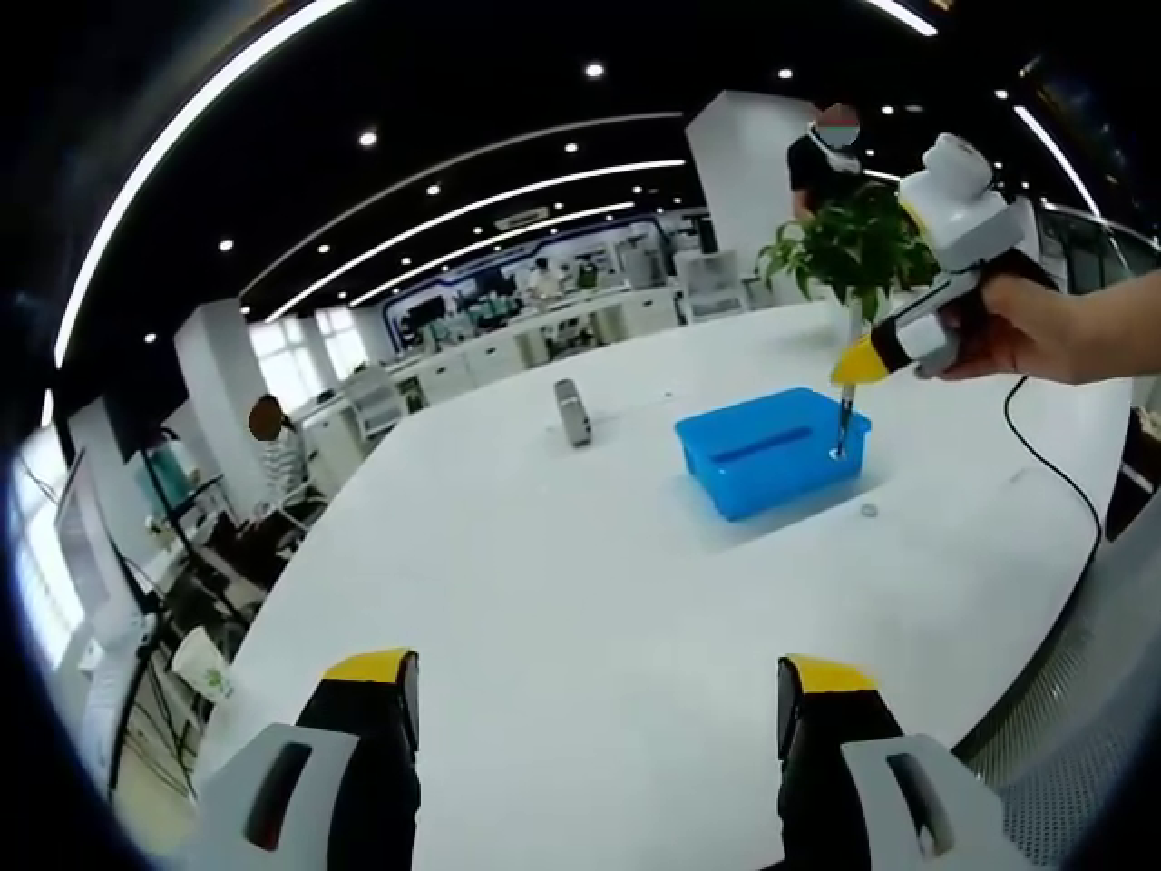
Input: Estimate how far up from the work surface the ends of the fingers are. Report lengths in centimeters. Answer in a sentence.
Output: To bring its tips level with the work surface, the hand must descend 11.0 centimeters.
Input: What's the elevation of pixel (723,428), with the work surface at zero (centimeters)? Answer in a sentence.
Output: Pixel (723,428) is 3.3 centimeters above the work surface.
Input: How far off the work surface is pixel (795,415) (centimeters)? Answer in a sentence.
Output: Pixel (795,415) is 2.4 centimeters above the work surface.
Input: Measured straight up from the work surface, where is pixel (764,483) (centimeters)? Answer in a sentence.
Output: Measured up from the work surface, pixel (764,483) is at 3.0 centimeters.
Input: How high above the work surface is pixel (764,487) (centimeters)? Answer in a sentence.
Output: Relative to the work surface, the height of pixel (764,487) is 2.6 centimeters.
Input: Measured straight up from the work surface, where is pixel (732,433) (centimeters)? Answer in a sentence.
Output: Measured up from the work surface, pixel (732,433) is at 2.5 centimeters.
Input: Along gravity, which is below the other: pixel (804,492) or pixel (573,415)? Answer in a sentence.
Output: The one that's lower is pixel (804,492).
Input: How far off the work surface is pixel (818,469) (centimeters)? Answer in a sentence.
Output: Relative to the work surface, the height of pixel (818,469) is 2.3 centimeters.
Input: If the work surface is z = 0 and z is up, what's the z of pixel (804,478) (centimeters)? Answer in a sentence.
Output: Pixel (804,478) is 1.9 centimeters above the work surface.
